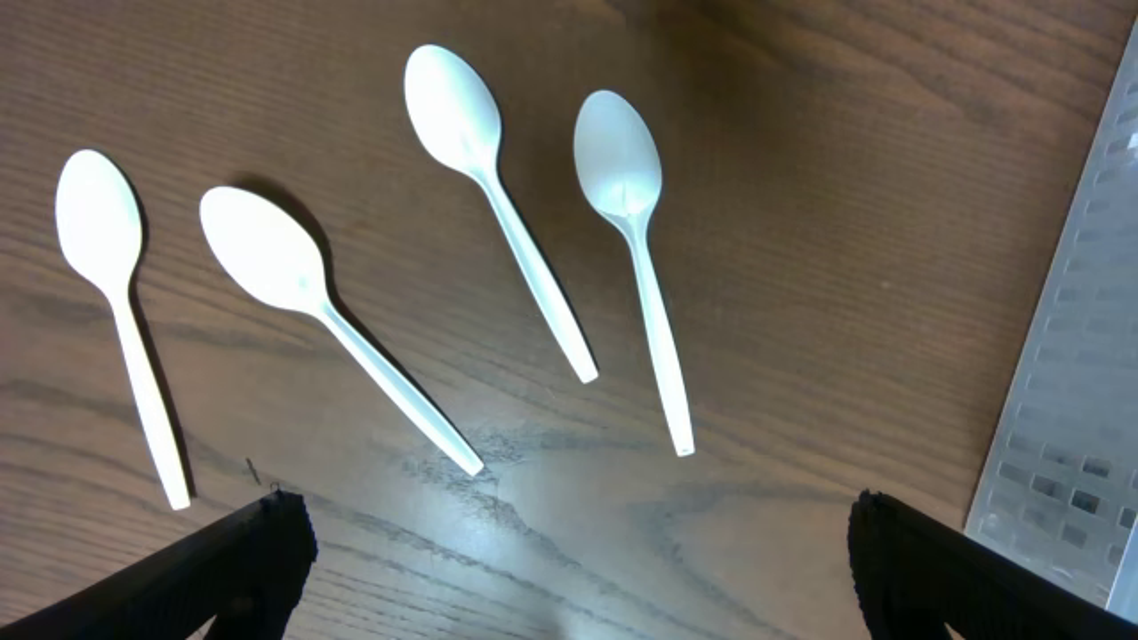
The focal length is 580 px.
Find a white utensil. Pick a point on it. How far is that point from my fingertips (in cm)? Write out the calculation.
Where the fingertips would meet: at (567, 526), depth ≈ 9.5 cm
White utensil: at (456, 121), depth ≈ 25.6 cm
Forward = object depth - fingertip depth = 25.6 - 9.5 = 16.1 cm
Right of the fingertips ≈ -5.1 cm
Down from the fingertips ≈ -12.3 cm
Total distance = √(forward² + right² + down²) = √(16.1² + (-5.1)² + (-12.3)²) = 20.9 cm
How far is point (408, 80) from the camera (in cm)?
25.8
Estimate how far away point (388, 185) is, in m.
0.261
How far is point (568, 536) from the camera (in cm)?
26.8
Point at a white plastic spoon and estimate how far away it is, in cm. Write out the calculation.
Pixel: (262, 246)
Edges: (207, 192), (481, 466)
Apparent size = √((481 - 207)² + (466 - 192)²) = 387 px
Physical size ≈ 17.5 cm
Distance = focal length × physical size / apparent size = 580 × 17.5 / 387 = 26.2 cm
